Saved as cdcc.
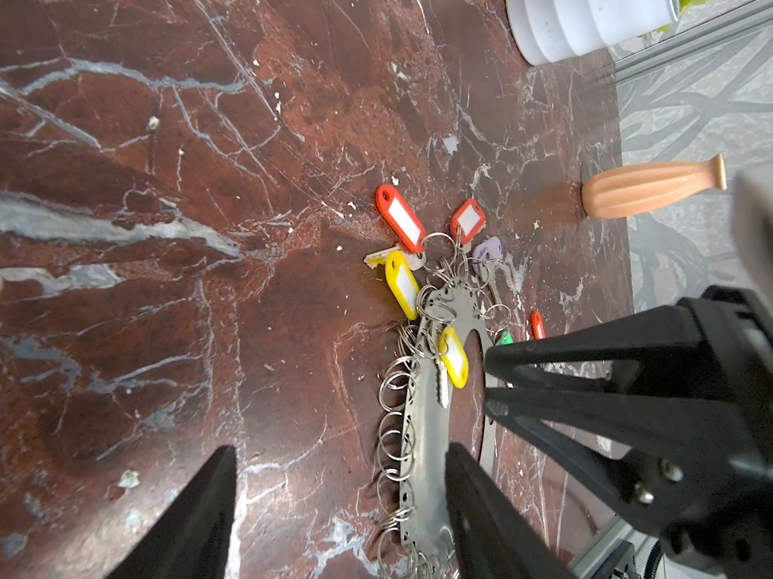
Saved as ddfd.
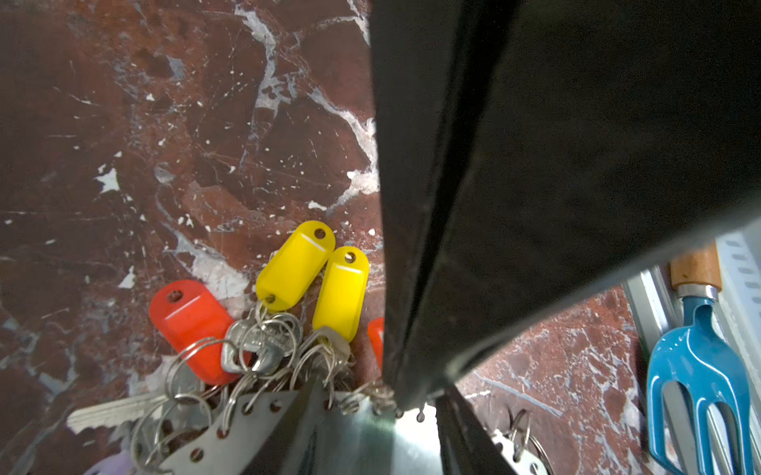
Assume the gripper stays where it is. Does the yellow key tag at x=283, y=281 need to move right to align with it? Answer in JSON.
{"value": true}

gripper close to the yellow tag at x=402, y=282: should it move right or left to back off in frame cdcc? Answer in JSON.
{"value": "left"}

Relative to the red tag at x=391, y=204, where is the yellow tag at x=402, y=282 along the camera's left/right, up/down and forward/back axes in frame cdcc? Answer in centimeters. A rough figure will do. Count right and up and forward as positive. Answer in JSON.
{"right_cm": 1, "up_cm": -4, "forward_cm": 0}

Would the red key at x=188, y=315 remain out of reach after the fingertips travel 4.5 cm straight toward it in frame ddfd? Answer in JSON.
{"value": true}

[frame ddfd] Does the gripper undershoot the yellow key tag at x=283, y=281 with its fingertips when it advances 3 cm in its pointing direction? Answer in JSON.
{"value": true}

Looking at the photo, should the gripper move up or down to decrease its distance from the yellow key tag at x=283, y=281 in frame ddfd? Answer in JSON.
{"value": "up"}

